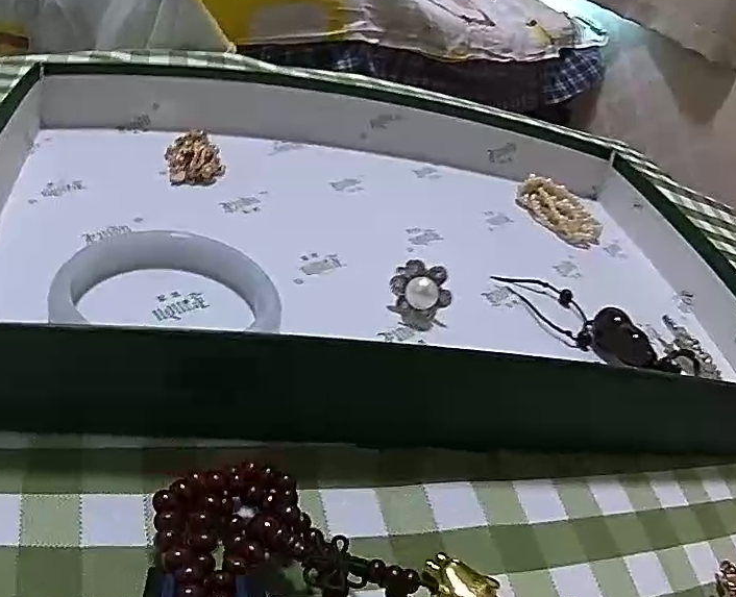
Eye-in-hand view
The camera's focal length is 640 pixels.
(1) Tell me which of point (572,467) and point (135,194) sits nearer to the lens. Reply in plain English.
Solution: Point (572,467), by the look of it.
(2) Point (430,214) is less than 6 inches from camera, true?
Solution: Nope
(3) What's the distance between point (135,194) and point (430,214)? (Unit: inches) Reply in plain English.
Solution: Best guess: 5.1 inches.
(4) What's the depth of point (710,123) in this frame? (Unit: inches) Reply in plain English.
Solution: Maybe 59.8 inches.
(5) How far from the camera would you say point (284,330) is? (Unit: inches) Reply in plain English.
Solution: It's 7.7 inches away.
